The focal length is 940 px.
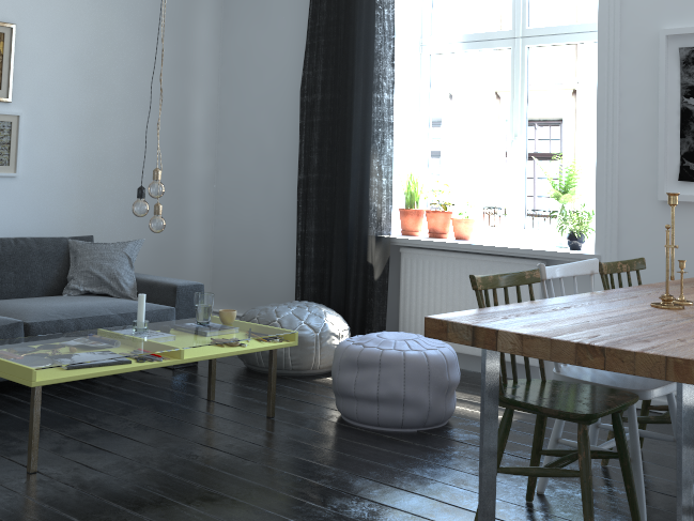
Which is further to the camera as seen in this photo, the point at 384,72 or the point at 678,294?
the point at 384,72

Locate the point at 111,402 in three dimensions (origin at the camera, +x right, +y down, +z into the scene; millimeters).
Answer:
(-1148, 682, 4733)

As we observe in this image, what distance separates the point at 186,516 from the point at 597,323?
148 centimetres

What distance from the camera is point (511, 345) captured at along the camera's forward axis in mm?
2762

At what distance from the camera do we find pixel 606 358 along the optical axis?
2577 mm

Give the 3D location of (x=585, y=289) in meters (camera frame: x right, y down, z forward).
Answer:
(1.32, 0.15, 5.36)

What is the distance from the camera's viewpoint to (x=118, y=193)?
6.50 metres

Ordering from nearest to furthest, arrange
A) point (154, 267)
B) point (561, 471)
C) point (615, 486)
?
point (561, 471), point (615, 486), point (154, 267)

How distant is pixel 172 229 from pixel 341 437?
303 cm

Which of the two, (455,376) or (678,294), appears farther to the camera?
(455,376)

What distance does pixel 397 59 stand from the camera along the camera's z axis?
626 centimetres

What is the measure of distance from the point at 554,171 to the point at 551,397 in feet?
9.49

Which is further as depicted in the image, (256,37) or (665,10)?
(256,37)

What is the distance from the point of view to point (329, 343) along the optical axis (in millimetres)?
5515

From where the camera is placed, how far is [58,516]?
322 centimetres

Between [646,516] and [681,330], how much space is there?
2.59ft

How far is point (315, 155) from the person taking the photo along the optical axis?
626 centimetres

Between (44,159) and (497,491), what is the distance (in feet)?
12.3

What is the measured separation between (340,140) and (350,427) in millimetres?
2250

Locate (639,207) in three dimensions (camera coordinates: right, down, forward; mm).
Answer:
(1538, -285, 5003)

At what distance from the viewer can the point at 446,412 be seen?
14.8ft

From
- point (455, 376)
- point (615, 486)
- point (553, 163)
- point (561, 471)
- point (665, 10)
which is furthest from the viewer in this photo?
point (553, 163)

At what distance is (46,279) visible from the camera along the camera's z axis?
5641 mm
